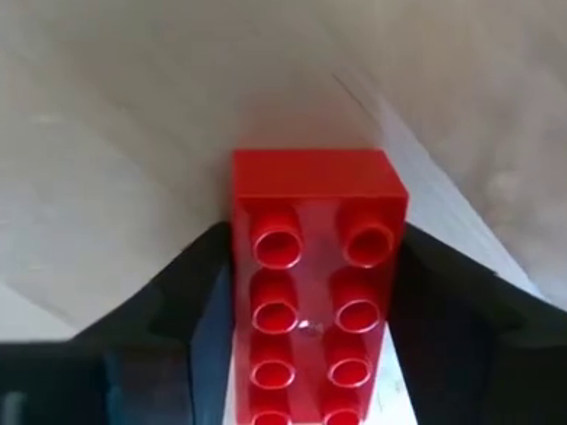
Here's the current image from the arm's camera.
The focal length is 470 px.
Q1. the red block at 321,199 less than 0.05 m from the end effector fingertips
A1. Yes.

